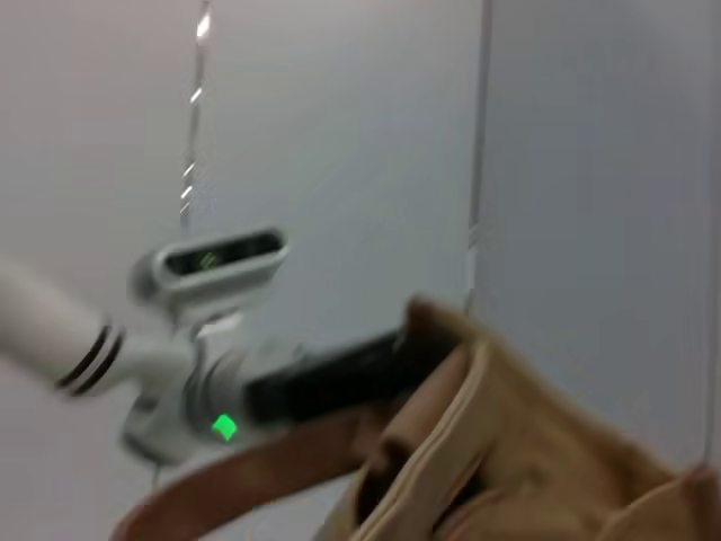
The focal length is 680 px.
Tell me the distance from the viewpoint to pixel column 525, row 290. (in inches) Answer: 34.2 in
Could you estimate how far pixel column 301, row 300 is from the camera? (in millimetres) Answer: 888 mm
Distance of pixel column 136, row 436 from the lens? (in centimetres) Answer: 46.3 cm
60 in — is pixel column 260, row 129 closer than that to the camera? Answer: Yes
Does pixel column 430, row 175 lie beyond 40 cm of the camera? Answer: Yes
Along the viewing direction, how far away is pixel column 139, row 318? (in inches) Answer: 31.8 in
